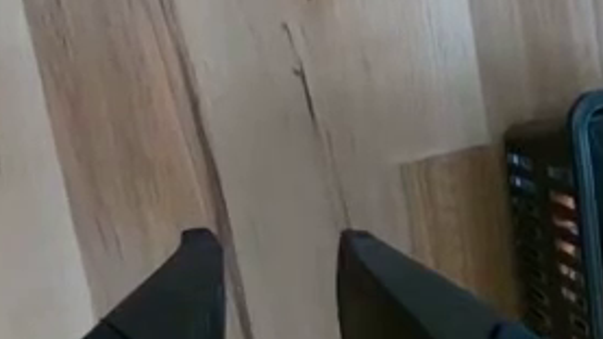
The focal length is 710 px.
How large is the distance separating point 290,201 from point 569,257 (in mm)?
79

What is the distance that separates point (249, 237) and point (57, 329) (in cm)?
6.2

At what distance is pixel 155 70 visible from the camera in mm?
198

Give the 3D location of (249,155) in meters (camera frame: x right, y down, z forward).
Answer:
(-0.016, -0.004, 0.210)

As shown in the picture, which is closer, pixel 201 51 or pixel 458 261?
pixel 201 51

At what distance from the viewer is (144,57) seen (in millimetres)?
197

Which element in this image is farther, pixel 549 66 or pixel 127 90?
pixel 549 66

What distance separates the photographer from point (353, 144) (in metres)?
0.220

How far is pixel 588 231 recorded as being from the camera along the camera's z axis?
18.4cm

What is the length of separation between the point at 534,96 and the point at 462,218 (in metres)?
0.046

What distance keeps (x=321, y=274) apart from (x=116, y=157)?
0.073 meters

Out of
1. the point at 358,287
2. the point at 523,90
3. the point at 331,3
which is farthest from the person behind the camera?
the point at 523,90

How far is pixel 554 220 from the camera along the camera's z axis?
20.7 centimetres

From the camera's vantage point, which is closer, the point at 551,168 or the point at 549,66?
the point at 551,168

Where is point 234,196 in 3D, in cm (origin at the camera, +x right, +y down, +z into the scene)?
(-2.1, 0.8, 21.0)

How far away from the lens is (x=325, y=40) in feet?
0.698

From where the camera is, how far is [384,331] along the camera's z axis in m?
0.085

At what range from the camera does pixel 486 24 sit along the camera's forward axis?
0.228m

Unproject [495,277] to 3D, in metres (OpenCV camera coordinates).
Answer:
(0.062, 0.035, 0.240)

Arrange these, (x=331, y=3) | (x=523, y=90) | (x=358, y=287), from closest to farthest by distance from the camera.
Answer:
(x=358, y=287) → (x=331, y=3) → (x=523, y=90)

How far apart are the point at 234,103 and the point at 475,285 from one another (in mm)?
101

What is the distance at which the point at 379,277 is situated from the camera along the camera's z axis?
0.291 feet

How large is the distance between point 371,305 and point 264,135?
126 millimetres
